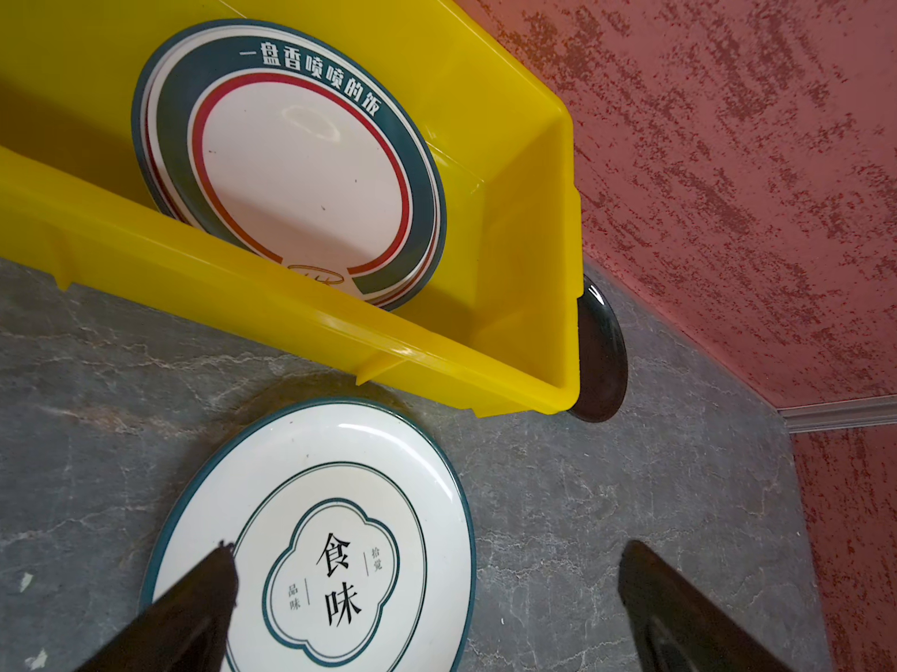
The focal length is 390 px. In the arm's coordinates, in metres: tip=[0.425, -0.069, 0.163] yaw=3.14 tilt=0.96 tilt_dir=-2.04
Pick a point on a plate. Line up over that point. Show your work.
Plate: pixel (330, 493)
Going straight down, the gripper lands at: (276, 532)
Offset right in the picture: about 0.029 m
Offset up in the picture: about 0.019 m
Picture right, in the arm's axes = (cos(yaw), sin(yaw)) = (cos(3.14), sin(3.14)) = (-1.000, 0.002)
Picture up, in the arm's axes = (-sin(yaw), cos(yaw)) = (-0.002, -1.000)
Move = offset right * picture right + offset up * picture up = 0.029 * (-1.000, 0.002) + 0.019 * (-0.002, -1.000) = (-0.029, -0.019) m
Target = tip + move = (0.425, -0.069) + (-0.029, -0.019) = (0.396, -0.088) m
Length of the move = sqrt((-0.029)^2 + (-0.019)^2) = 0.035 m
Lined up before the move (within 0.02 m)? 0.035 >= 0.02, so no
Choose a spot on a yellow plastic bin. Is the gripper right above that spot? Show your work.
Yellow plastic bin: pixel (7, 80)
Going straight down, the gripper lands at: (276, 532)
Offset right in the picture: about -0.157 m
Offset up in the picture: about 0.203 m
Picture right, in the arm's axes = (cos(yaw), sin(yaw)) = (cos(3.14), sin(3.14)) = (-1.000, 0.002)
Picture up, in the arm's axes = (-sin(yaw), cos(yaw)) = (-0.002, -1.000)
Move = offset right * picture right + offset up * picture up = -0.157 * (-1.000, 0.002) + 0.203 * (-0.002, -1.000) = (0.157, -0.203) m
Target = tip + move = (0.425, -0.069) + (0.157, -0.203) = (0.582, -0.272) m
Length of the move = sqrt(0.157^2 + (-0.203)^2) = 0.257 m
Lined up (within 0.02 m)? 0.257 >= 0.02, so no
